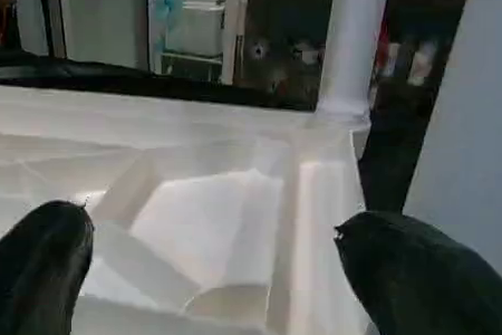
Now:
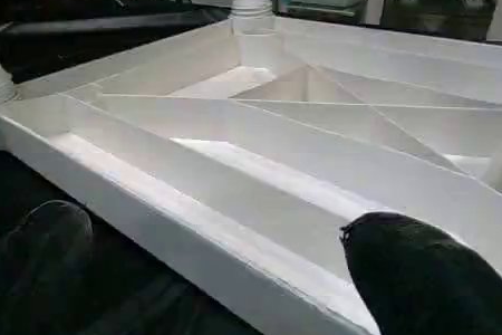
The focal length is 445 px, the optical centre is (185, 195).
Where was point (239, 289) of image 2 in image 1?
out of view
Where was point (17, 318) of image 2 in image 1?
on the gripper
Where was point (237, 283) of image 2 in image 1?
out of view
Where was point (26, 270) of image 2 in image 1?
on the gripper
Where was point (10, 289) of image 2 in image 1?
on the gripper
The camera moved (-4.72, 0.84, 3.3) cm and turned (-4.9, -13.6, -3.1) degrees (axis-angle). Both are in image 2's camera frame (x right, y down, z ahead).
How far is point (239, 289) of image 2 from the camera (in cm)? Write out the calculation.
Same point in image 1: out of view, so can't triangulate
Depth ≈ 16.9 cm
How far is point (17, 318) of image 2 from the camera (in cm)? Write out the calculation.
Same point in image 1: it moves with the camera, so can't triangulate
Depth ≈ 6.6 cm
